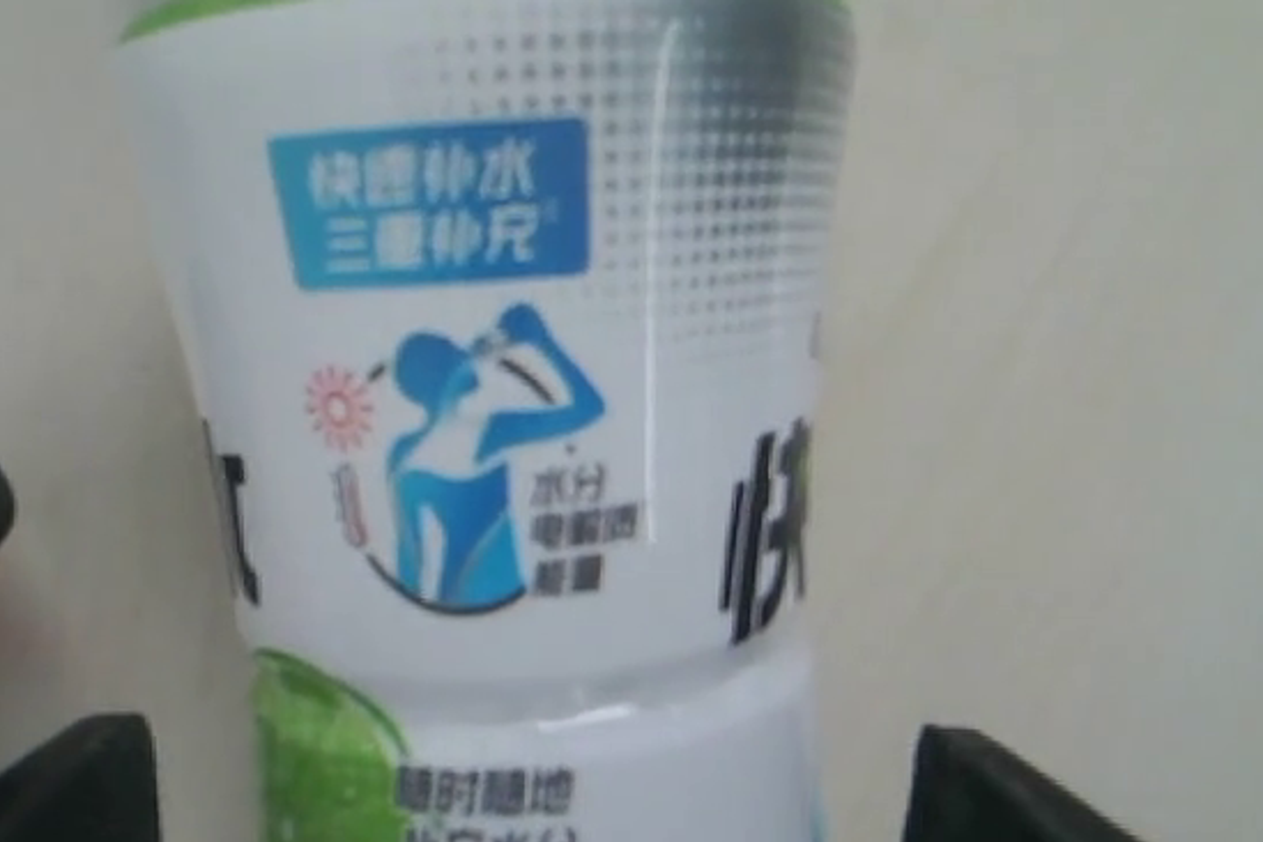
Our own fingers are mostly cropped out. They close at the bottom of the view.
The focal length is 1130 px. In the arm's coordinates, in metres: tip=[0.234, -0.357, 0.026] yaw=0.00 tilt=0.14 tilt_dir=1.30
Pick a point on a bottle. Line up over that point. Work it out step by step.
Bottle: pixel (495, 576)
Going straight down, the gripper lands at: (550, 802)
Error right in the image ≈ -0.005 m
Error up in the image ≈ 0.031 m
Image right, in the arm's axes = (cos(yaw), sin(yaw)) = (cos(0.00), sin(0.00)) = (1.000, 0.000)
Image up, in the arm's axes = (-sin(yaw), cos(yaw)) = (0.000, 1.000)
Move = error right · image right + error up · image up = -0.005 · (1.000, 0.000) + 0.031 · (0.000, 1.000) = (-0.005, 0.031) m
Goal = tip + move = (0.234, -0.357) + (-0.005, 0.031) = (0.229, -0.326) m
Distance to move = √((-0.005)² + 0.031²) = 0.031 m
Lined up already (within 0.02 m)? 0.031 ≥ 0.02, so no
